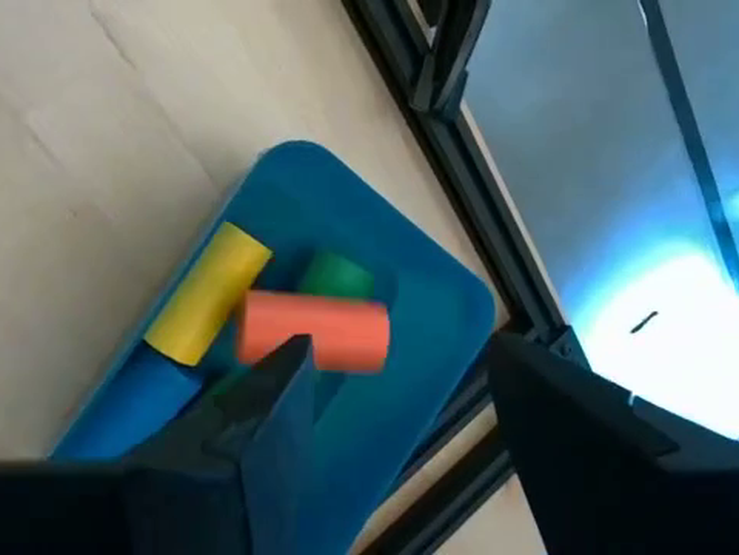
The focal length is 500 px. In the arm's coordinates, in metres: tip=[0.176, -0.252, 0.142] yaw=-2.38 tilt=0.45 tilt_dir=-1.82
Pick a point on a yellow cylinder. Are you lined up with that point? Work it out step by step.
Yellow cylinder: at (234, 256)
Spot straight below the gripper: (281, 293)
Gap right in the picture ≈ -0.015 m
Gap up in the picture ≈ 0.013 m
Picture right, in the arm's axes = (cos(yaw), sin(yaw)) = (cos(-2.38), sin(-2.38)) = (-0.724, -0.690)
Picture up, in the arm's axes = (-sin(yaw), cos(yaw)) = (0.690, -0.724)
Move = gap right × picture right + gap up × picture up = -0.015 × (-0.724, -0.690) + 0.013 × (0.690, -0.724) = (0.020, 0.001) m
Target = tip + move = (0.176, -0.252) + (0.020, 0.001) = (0.196, -0.251) m
Distance to move = √(0.020² + 0.001²) = 0.02002 m
Lined up (within 0.02 m)? 0.02002 ≥ 0.02, so no
